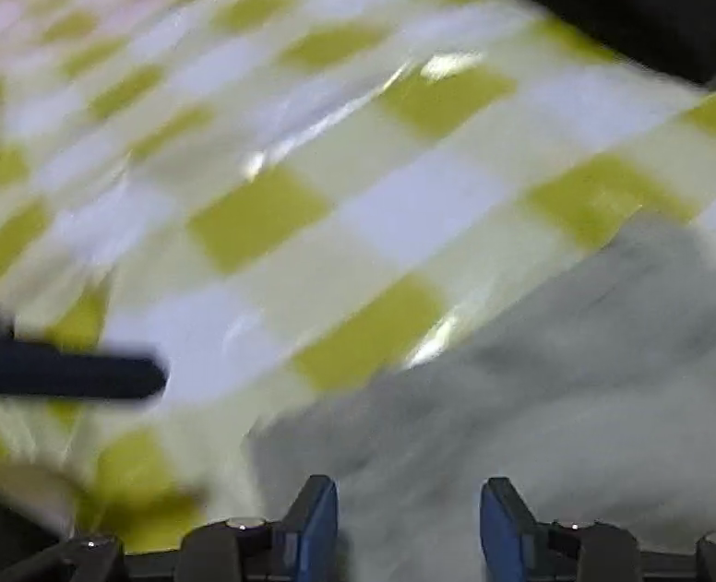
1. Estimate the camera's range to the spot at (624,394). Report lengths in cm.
It's 18 centimetres away.
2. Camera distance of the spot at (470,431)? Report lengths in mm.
It's roughly 175 millimetres from the lens.
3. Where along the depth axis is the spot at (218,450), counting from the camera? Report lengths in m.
Somewhere near 0.23 metres.
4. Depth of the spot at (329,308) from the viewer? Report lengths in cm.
Looks like 26 centimetres.
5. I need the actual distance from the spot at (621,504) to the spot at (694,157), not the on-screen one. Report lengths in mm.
205 millimetres or so.
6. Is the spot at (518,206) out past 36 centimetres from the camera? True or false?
false
